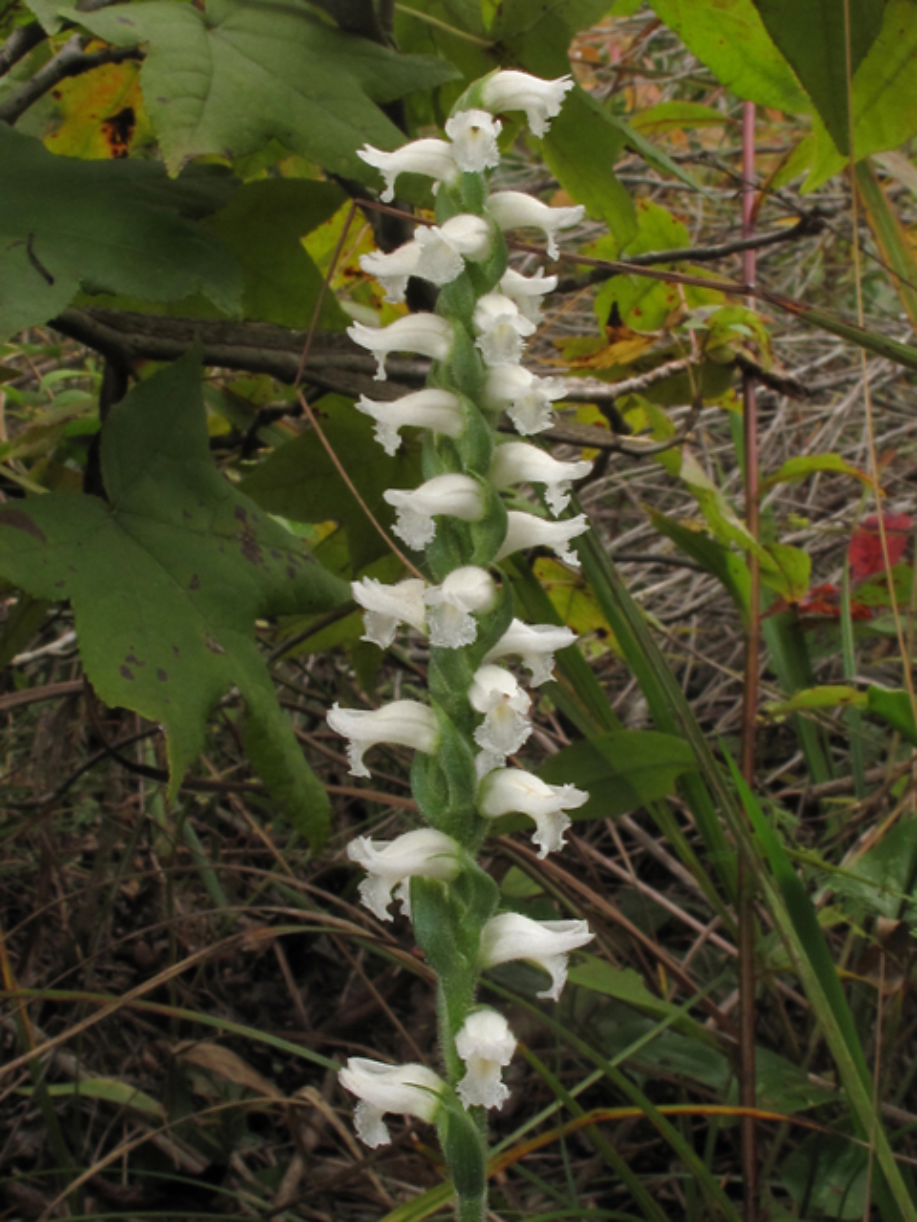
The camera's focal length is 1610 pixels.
Teleop here, how wide is the white flower at x=533, y=944 so I can set the jaws, in mm? Use a full sentence.
The real-world width of the white flower at x=533, y=944 is close to 8 millimeters.
Compute the depth of the white flower at x=533, y=944 in camera coordinates. Measure in mm. Use a full sentence.
The white flower at x=533, y=944 appears at a camera distance of 161 millimeters.
What's the physical length of the spiral flower arrangement, in mm? Use a full sentence.
Judging from the image, the spiral flower arrangement is about 116 millimeters long.
Need to know how long the white flower at x=533, y=944 is before moving on. Measure in mm. Use a full sentence.
The object referred to as the white flower at x=533, y=944 is roughly 11 millimeters long.
What is the distance between the white flower at x=533, y=944 and the spiral flower arrangement at x=463, y=615, measured point to point, in mm? Use a full sentence.
The straight-line distance between the white flower at x=533, y=944 and the spiral flower arrangement at x=463, y=615 is 34 millimeters.
